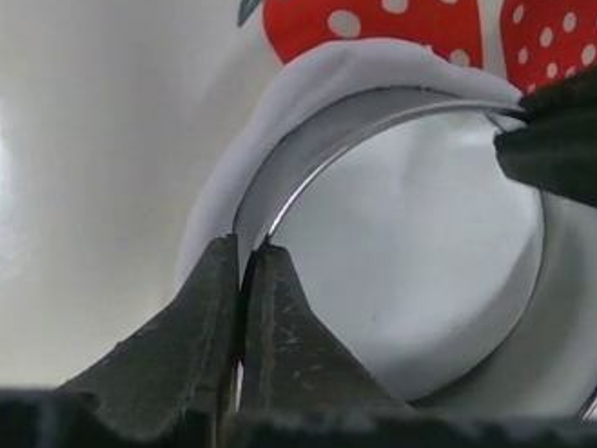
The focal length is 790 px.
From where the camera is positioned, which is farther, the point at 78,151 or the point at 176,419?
the point at 78,151

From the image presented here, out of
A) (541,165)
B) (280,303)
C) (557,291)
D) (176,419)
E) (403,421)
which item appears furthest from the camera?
(557,291)

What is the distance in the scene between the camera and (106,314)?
6.72 inches

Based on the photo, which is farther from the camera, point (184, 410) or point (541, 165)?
point (541, 165)

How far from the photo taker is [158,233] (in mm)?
168

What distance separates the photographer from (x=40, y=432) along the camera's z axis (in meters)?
0.034

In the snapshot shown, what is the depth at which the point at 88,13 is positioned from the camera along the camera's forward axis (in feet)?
0.491

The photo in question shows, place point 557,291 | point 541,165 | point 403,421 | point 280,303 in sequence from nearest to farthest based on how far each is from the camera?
point 403,421 → point 280,303 → point 541,165 → point 557,291

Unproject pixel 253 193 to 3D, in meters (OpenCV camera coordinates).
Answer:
(-0.010, -0.007, 0.165)

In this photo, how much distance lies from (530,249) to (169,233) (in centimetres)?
8.2

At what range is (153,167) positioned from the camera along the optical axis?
16.3cm

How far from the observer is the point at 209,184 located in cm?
16.7

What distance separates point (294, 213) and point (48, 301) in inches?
2.19

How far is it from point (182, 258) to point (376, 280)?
43mm

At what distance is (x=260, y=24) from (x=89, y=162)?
45 millimetres

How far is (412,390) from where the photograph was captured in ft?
0.616

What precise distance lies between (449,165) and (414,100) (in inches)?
0.65

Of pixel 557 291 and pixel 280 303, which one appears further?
pixel 557 291

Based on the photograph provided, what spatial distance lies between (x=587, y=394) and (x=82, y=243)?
0.370 feet

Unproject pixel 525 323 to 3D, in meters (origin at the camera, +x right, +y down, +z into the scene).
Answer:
(0.053, 0.023, 0.186)

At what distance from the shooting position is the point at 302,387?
82 millimetres

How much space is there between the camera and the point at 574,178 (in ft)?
0.442

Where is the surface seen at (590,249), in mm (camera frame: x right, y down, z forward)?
(65, 5, 176)
